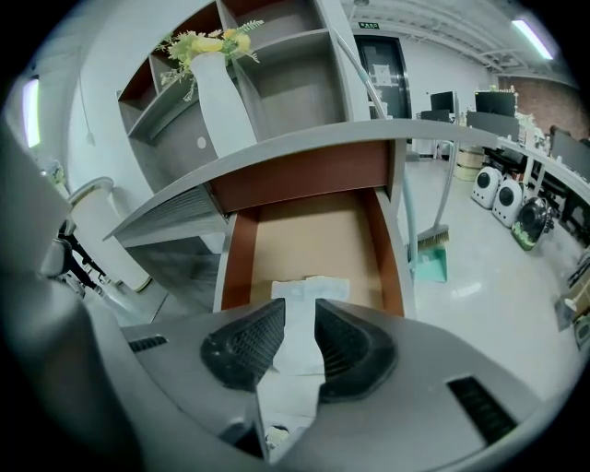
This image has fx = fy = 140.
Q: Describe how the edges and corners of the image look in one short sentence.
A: The corners are black and the edges are darkened, with a curved fisheye distortion.
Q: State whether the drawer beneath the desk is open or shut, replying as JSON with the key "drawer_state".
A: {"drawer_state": "open"}
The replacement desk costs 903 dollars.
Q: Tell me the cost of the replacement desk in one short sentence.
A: The replacement desk costs 903 dollars.
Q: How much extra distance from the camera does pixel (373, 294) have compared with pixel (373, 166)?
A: about 29 millimetres
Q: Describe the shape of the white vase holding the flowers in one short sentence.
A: The vase is tall and slender.
